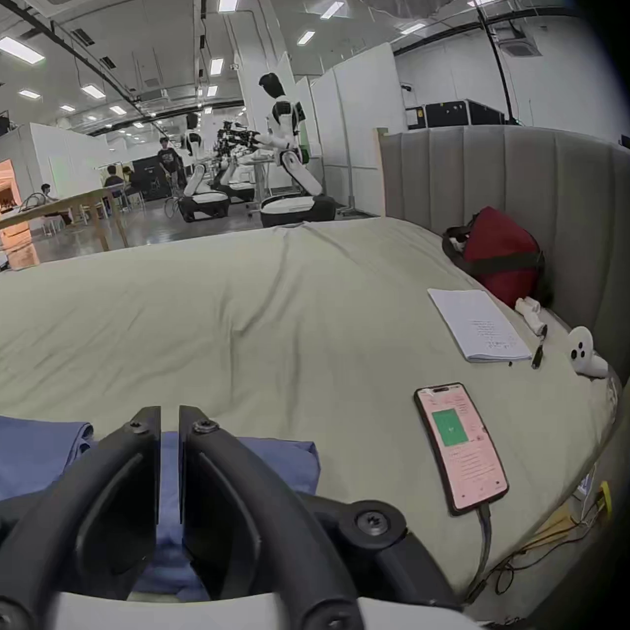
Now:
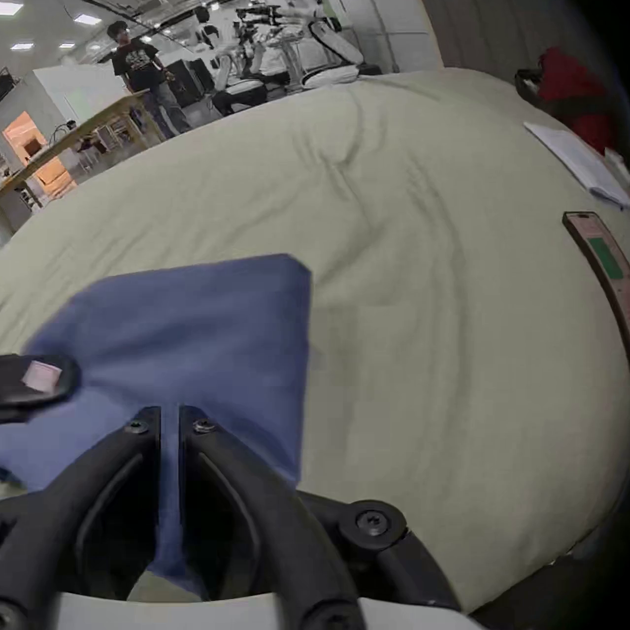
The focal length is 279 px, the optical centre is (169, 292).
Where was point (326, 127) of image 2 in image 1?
[246, 286]
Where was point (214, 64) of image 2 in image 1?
[189, 171]
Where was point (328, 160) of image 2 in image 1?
[230, 326]
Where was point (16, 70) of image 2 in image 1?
[15, 116]
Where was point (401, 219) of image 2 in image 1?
[256, 394]
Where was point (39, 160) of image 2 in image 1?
[7, 221]
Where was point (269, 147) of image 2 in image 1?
[194, 296]
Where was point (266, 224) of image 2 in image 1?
[162, 378]
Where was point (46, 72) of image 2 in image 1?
[40, 128]
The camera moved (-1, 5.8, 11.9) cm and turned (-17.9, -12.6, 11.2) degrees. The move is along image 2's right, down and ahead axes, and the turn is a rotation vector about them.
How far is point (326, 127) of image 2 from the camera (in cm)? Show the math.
Same point in image 1: (246, 286)
Lens distortion: too large to triangulate
Depth ≈ 38.2 cm
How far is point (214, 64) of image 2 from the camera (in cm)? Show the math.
Same point in image 1: (189, 171)
Lens distortion: too large to triangulate
Depth ≈ 281.4 cm
